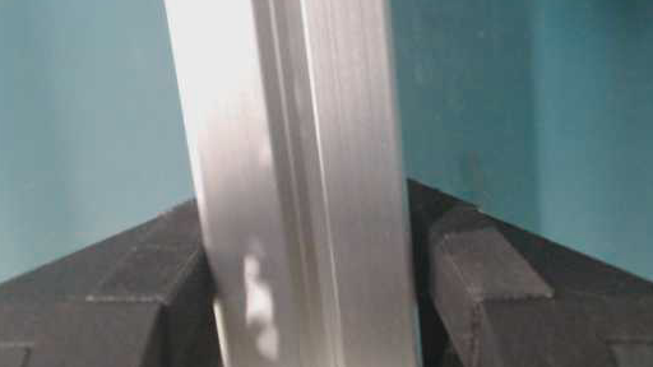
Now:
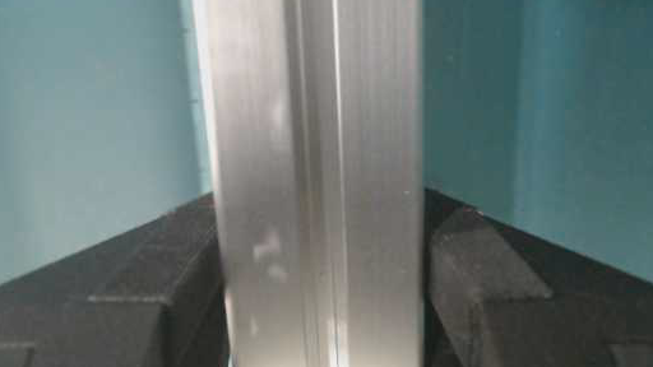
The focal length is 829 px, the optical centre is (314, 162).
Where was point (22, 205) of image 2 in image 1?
[60, 175]
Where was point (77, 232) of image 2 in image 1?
[113, 201]
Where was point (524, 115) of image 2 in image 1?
[546, 64]
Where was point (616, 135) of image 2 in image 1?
[639, 81]
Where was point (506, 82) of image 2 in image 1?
[527, 31]
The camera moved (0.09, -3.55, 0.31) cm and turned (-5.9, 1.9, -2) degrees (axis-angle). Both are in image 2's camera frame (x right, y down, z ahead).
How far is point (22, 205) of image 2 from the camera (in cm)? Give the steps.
In image 1: (60, 175)
Lens distortion: small
With the camera's turn undone = (60, 175) rotated by (5.9, -1.9, 2) degrees = (30, 80)
Shift in y = 80 − 205 = -125 px
Pixels from centre = 80 − 162 = -82 px
Depth = (focal length × move down − pixels from centre × move ahead) / shift = (829 × (-3.55) − (-82) × 0.31) / (-125) = (-2942.95 − (-25.42)) / (-125) = -2917.53 / (-125) = 23.3 cm
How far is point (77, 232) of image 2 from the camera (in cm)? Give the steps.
In image 1: (113, 201)
Lens distortion: small
With the camera's turn undone = (113, 201) rotated by (5.9, -1.9, 2) degrees = (84, 108)
Shift in y = 108 − 232 = -124 px
Pixels from centre = 108 − 162 = -54 px
Depth = (focal length × move down − pixels from centre × move ahead) / shift = (829 × (-3.55) − (-54) × 0.31) / (-124) = (-2942.95 − (-16.74)) / (-124) = -2926.21 / (-124) = 23.6 cm
